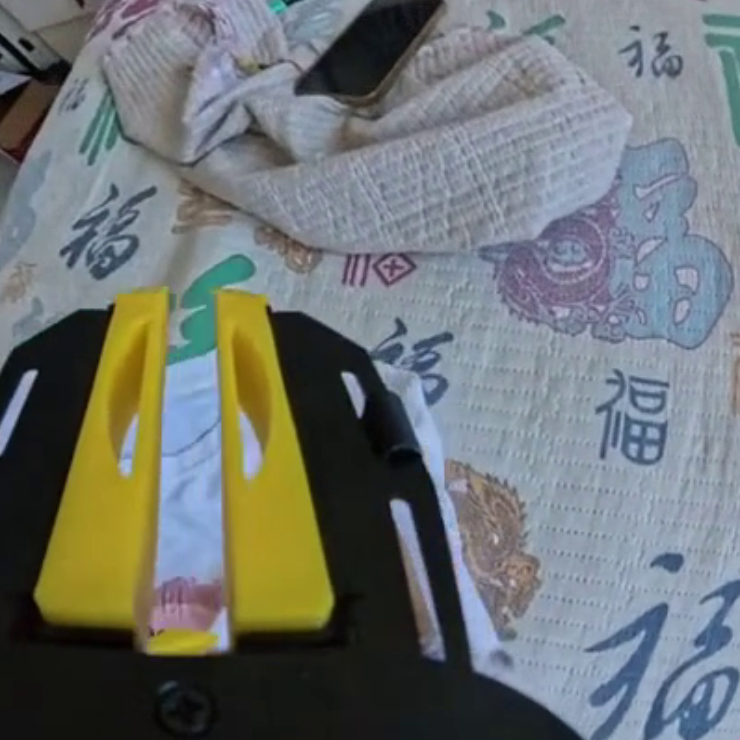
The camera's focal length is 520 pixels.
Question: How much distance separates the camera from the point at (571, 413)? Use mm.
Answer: 322 mm

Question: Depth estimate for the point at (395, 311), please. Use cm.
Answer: 36.2 cm

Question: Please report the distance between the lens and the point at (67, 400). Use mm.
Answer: 76 mm

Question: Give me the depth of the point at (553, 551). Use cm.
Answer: 30.2 cm

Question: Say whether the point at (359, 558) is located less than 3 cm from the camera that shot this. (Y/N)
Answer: N

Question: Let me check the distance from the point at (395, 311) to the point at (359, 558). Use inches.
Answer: 11.8 in

